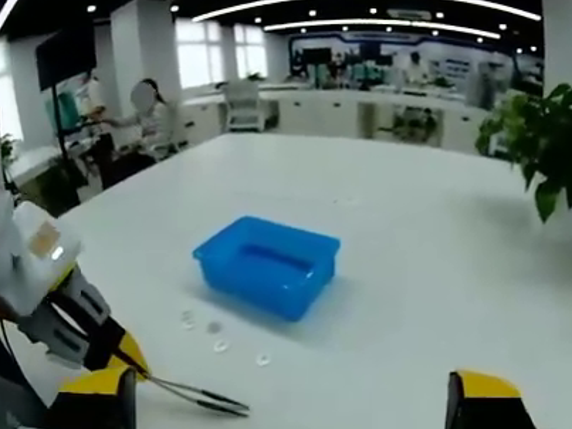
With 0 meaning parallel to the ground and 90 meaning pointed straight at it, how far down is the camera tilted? 28 degrees
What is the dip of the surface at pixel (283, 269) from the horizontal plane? 1 degree
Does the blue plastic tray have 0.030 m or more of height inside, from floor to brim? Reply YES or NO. YES
